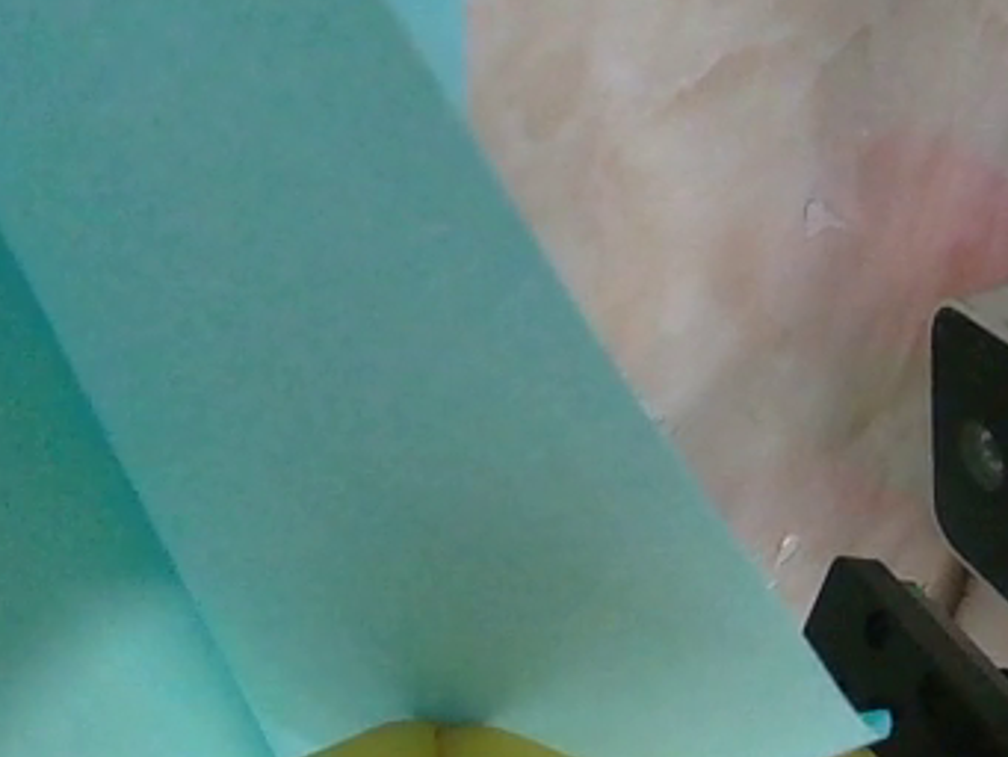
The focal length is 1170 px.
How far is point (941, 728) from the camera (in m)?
0.17
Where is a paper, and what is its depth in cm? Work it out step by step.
Position in the image: (421, 510)
Edges: (77, 370), (460, 124)
Apparent span = √((460 − 77)² + (370 − 124)²) = 455 px
Actual span ≈ 2.8 cm
Depth = focal length × actual span / apparent span = 1170 × 2.8 / 455 = 7.2 cm
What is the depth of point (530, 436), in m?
0.08
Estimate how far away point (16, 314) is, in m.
0.09
